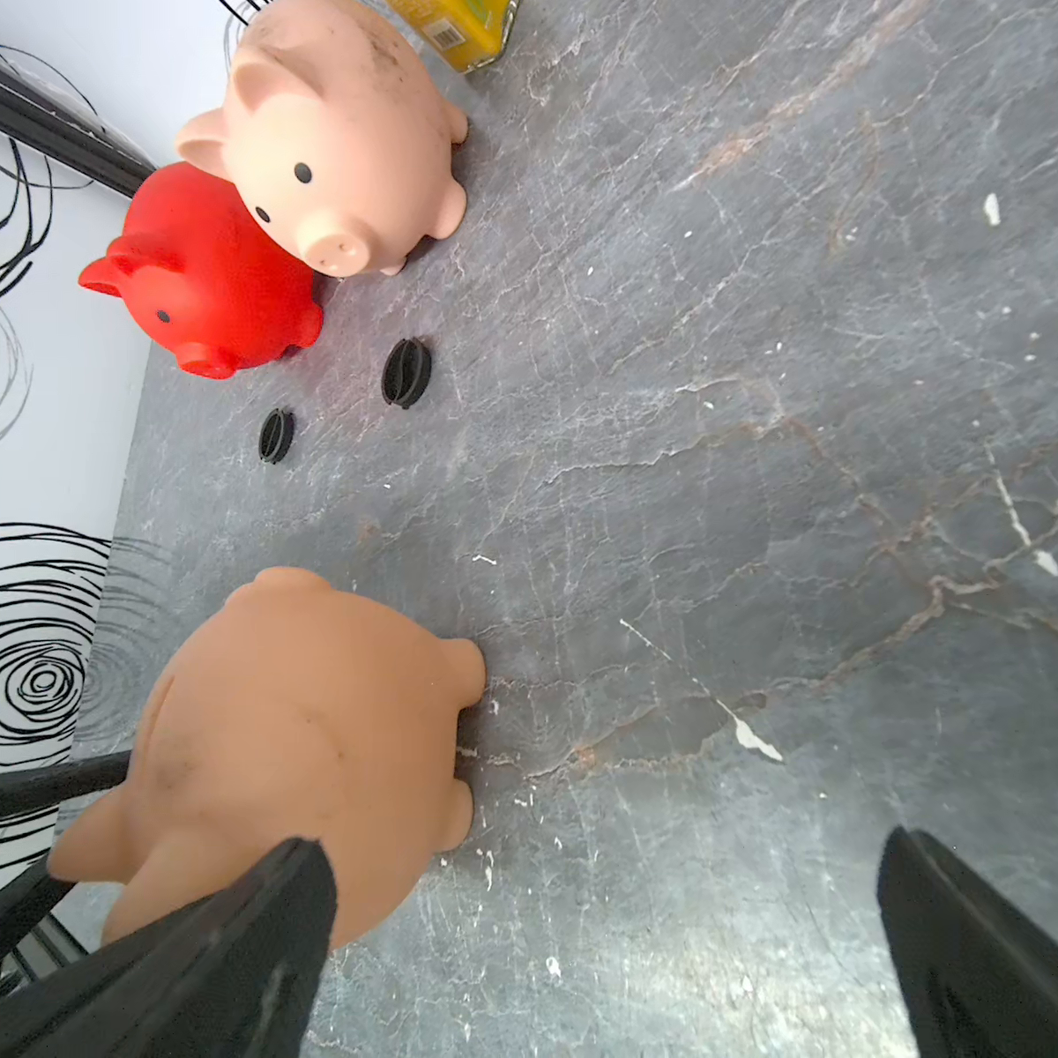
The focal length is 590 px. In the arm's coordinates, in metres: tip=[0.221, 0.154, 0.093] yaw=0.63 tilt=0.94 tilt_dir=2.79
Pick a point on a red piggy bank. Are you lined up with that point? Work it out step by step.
Red piggy bank: at (212, 288)
Spot straight below the gripper: (800, 802)
Gap right in the image ≈ -0.294 m
Gap up in the image ≈ 0.237 m
Image right, in the arm's axes = (cos(yaw), sin(yaw)) = (cos(0.63), sin(0.63)) = (0.808, 0.589)
Image up, in the arm's axes = (-sin(yaw), cos(yaw)) = (-0.589, 0.808)
Move = gap right * image right + gap up * image up = -0.294 * (0.808, 0.589) + 0.237 * (-0.589, 0.808) = (-0.377, 0.018) m
Goal = tip + move = (0.221, 0.154) + (-0.377, 0.018) = (-0.156, 0.172) m
Distance to move = sqrt((-0.377)^2 + 0.018^2) = 0.377 m
Lined up (within 0.02 m)? 0.377 >= 0.02, so no
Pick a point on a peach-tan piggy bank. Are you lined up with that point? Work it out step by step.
Peach-tan piggy bank: at (295, 736)
Spot straight below the gripper: (800, 802)
Gap right in the image ≈ -0.123 m
Gap up in the image ≈ 0.014 m
Image right, in the arm's axes = (cos(yaw), sin(yaw)) = (cos(0.63), sin(0.63)) = (0.808, 0.589)
Image up, in the arm's axes = (-sin(yaw), cos(yaw)) = (-0.589, 0.808)
Move = gap right * image right + gap up * image up = -0.123 * (0.808, 0.589) + 0.014 * (-0.589, 0.808) = (-0.108, -0.061) m
Goal = tip + move = (0.221, 0.154) + (-0.108, -0.061) = (0.113, 0.093) m
Distance to move = sqrt((-0.108)^2 + (-0.061)^2) = 0.124 m
Lined up (within 0.02 m)? 0.124 >= 0.02, so no
